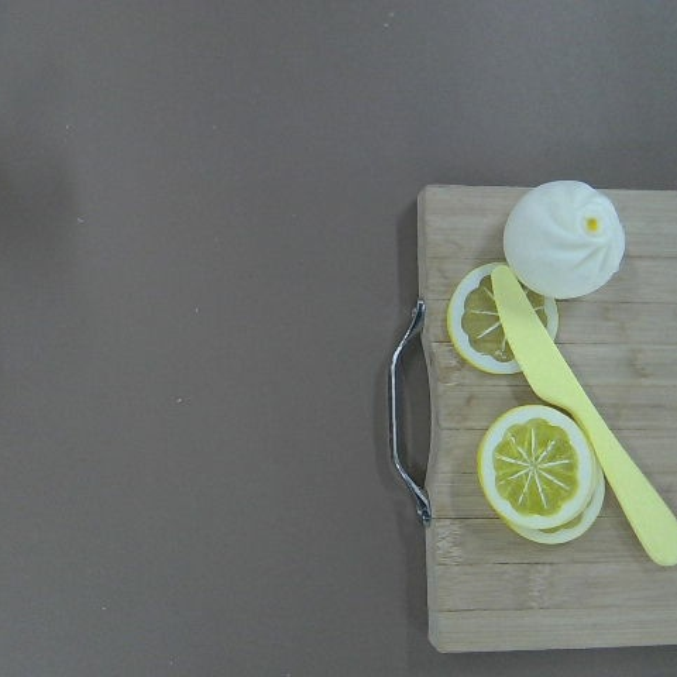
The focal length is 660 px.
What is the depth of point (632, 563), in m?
0.333
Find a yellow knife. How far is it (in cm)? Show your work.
Pixel: (552, 380)
Edges: (492, 286), (676, 562)
Apparent span = √((676 − 492)² + (562 − 286)²) = 332 px
Actual span ≈ 16.7 cm
Depth = focal length × actual span ÷ apparent span = 660 × 16.7 ÷ 332 = 33.2 cm
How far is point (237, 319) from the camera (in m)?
0.350
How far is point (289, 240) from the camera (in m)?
0.357
